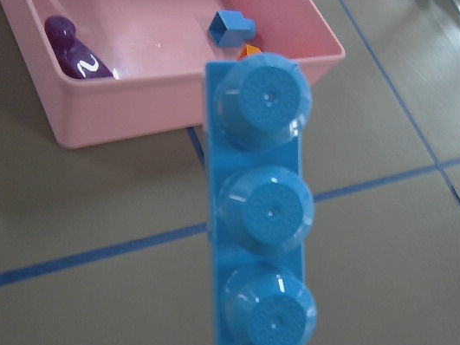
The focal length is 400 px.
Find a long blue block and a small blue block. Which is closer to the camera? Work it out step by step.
Long blue block: pixel (259, 96), depth: about 11.0 cm
Small blue block: pixel (230, 29), depth: about 51.5 cm
Compare the depths: 11.0 < 51.5
Closer: long blue block
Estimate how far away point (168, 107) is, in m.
0.40
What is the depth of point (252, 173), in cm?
11.6
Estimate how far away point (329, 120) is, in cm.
56.4
